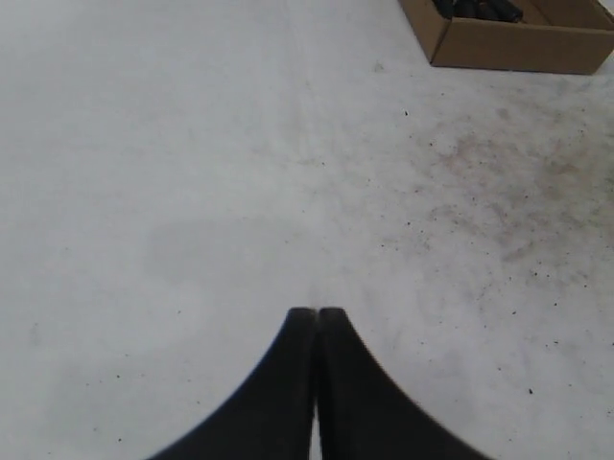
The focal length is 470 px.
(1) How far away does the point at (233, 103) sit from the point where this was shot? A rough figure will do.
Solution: 31 cm.
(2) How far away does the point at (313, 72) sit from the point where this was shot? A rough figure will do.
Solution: 35 cm.
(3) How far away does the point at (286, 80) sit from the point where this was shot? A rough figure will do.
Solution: 34 cm.
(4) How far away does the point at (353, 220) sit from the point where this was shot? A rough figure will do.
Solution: 26 cm.
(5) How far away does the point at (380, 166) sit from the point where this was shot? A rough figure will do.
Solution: 30 cm.
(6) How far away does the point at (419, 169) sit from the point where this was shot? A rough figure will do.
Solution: 30 cm.
